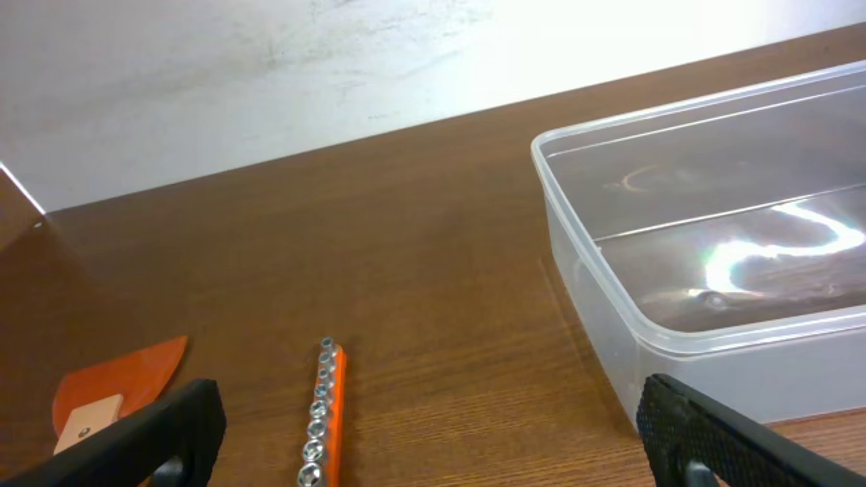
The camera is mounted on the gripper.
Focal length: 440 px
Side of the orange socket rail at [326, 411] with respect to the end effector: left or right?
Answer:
Left
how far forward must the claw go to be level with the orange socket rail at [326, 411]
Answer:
126 mm
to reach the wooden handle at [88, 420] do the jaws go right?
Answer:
No
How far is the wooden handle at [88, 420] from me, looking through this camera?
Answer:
314 mm
